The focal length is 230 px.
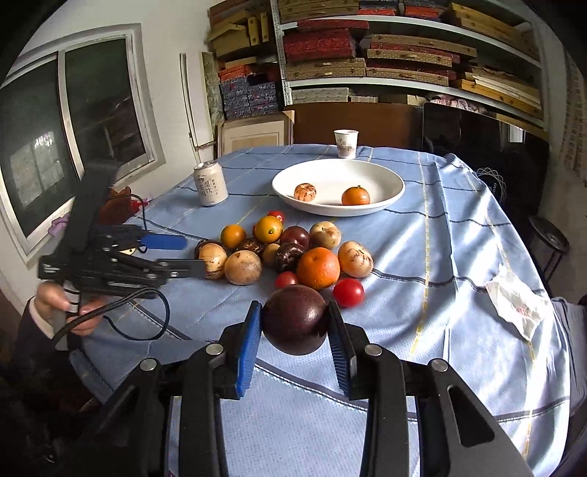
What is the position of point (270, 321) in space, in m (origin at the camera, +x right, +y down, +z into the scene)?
(-0.013, 0.037, 0.114)

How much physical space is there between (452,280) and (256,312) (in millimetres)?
229

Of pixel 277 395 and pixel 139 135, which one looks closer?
pixel 277 395

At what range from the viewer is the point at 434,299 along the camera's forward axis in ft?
0.699

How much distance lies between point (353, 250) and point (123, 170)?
5.155 ft

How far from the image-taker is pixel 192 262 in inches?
8.00

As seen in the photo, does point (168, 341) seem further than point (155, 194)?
No

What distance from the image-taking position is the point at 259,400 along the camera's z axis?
0.473 ft

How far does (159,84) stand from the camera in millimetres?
1019

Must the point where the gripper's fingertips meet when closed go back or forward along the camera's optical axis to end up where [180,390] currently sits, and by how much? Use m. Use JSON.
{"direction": "back", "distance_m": 0.071}

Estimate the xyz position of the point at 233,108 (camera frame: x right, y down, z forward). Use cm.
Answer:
(-50.9, -117.5, 155.8)

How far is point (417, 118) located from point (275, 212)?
1282 mm

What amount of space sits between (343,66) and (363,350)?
5.100ft

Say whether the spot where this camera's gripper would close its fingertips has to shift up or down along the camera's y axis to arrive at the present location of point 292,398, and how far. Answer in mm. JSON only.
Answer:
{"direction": "down", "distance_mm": 77}

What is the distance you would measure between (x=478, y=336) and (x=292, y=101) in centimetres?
166.4

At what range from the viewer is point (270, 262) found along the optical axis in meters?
0.276

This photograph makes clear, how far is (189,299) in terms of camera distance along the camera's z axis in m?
0.248

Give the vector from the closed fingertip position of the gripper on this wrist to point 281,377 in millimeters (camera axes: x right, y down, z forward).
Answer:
(-12, 67, 35)

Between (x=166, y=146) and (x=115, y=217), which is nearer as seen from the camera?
(x=115, y=217)

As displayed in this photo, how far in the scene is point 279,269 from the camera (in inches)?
10.24

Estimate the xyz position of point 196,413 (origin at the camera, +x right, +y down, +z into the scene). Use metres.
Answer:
(-0.027, 0.044, 0.045)

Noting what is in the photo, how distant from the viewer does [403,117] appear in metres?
1.092

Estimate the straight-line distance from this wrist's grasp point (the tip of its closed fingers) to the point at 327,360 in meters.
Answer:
0.082

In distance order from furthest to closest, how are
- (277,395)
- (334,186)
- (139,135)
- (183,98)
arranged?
(183,98), (139,135), (334,186), (277,395)

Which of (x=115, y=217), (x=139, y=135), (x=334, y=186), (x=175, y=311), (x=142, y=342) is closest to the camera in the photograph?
(x=142, y=342)

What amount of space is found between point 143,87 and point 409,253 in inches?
68.36

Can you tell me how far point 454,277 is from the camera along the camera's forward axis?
0.711 feet
